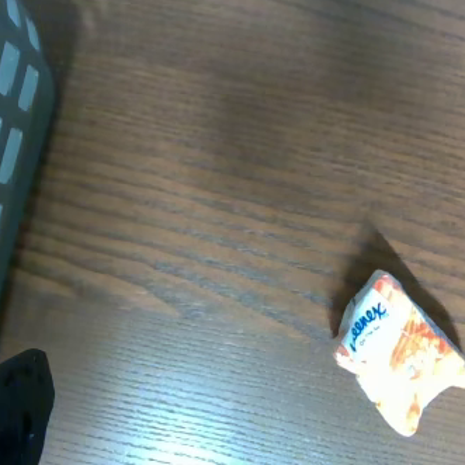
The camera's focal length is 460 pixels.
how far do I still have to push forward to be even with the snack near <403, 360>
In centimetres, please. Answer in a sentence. The fingertips would draw level with the snack near <403, 360> after a forward move of 9.2 centimetres.
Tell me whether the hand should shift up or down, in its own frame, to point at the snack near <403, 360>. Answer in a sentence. For pointing at the snack near <403, 360>, the required vertical shift in the end effector's frame is down.
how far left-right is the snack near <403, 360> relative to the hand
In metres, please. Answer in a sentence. Compared with the fingertips, the snack near <403, 360> sits off to the side by 0.064 metres right.
